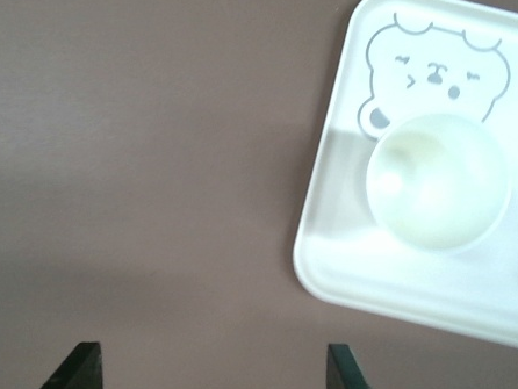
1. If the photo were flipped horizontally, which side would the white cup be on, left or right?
left
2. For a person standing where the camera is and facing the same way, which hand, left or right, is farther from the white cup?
left
